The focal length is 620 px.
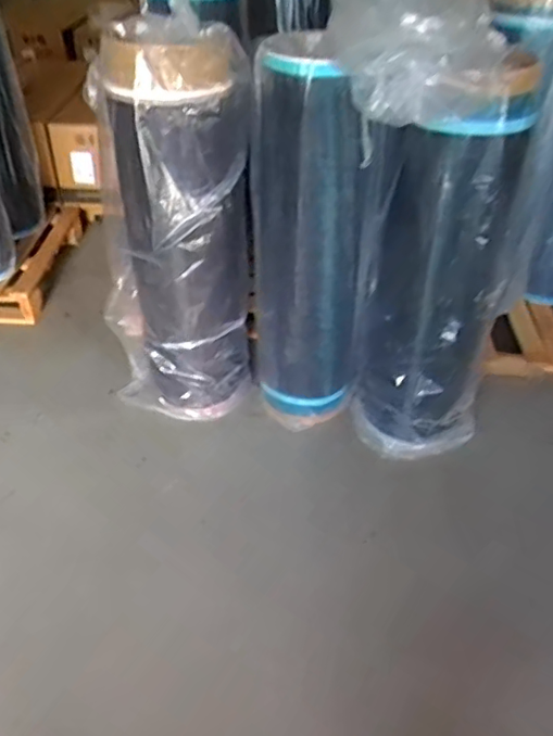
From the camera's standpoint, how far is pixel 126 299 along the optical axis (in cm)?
221.0

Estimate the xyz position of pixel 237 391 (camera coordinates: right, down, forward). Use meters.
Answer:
(-0.131, 0.079, 2.089)

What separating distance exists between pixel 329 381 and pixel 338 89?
0.890m

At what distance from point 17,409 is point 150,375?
43.6 cm

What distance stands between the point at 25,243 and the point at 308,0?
1463 millimetres

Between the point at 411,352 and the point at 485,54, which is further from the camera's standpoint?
the point at 411,352

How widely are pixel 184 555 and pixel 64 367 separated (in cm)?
82.9

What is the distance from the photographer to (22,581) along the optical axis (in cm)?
166.3

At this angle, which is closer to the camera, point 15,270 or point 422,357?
point 422,357

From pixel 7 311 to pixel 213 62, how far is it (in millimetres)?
1408

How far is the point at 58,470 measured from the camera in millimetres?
1889

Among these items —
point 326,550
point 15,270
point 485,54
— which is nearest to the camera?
point 485,54

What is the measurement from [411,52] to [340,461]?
50.84 inches

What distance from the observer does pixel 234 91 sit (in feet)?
5.321

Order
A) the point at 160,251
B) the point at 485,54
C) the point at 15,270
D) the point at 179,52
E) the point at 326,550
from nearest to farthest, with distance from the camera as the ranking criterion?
the point at 485,54 → the point at 179,52 → the point at 160,251 → the point at 326,550 → the point at 15,270

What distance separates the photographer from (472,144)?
1.344 metres

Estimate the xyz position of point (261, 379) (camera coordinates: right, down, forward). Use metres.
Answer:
(-0.052, 0.039, 2.115)

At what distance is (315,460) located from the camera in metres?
2.086

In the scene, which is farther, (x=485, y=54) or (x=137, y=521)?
(x=137, y=521)

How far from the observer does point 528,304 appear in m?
2.389

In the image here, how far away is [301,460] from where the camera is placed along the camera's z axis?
2073 mm

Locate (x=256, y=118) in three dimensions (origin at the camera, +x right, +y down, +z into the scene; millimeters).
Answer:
(-50, -640, 1599)

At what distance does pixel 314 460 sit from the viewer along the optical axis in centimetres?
208.3
